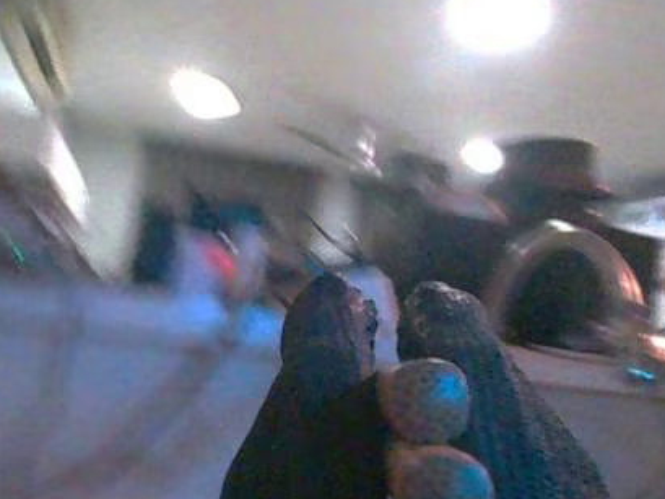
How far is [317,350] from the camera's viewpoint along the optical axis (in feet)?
0.251

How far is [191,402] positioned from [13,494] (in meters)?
0.151

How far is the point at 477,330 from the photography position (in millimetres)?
78

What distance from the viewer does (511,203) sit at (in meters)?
0.854

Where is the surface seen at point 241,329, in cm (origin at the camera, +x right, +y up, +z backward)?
(-7.9, -6.9, -56.2)

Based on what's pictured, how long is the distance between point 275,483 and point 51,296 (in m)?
0.502

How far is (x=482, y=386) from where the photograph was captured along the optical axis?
0.070 m

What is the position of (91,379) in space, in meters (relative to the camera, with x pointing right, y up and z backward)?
(-0.195, -0.105, -0.525)

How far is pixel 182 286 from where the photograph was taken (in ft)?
2.006

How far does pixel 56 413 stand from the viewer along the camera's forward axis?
51.5cm

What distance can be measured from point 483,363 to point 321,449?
0.021 metres

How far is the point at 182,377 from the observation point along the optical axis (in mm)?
547

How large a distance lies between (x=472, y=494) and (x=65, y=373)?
0.518 metres

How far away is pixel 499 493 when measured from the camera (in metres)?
0.060

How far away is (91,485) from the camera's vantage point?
52.2 centimetres

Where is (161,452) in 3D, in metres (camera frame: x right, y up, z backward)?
(-0.143, -0.170, -0.540)
